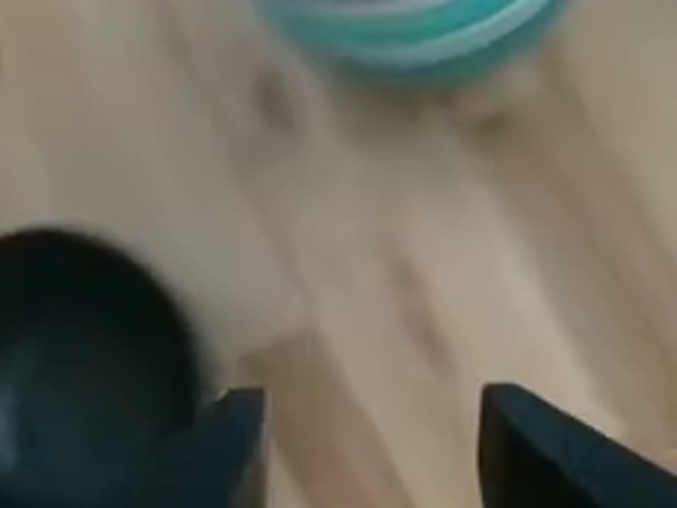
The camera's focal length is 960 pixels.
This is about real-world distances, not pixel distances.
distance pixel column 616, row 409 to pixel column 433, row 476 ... 3.2 inches
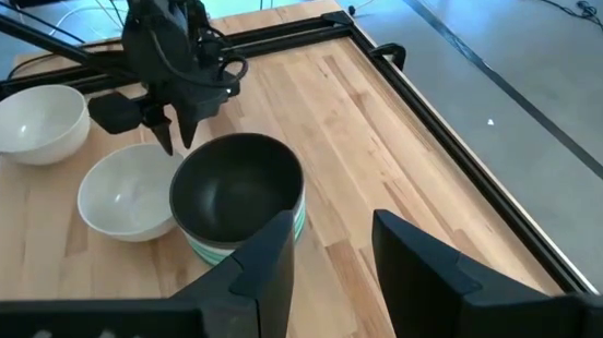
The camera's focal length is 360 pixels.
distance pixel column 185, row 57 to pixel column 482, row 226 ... 19.0 inches
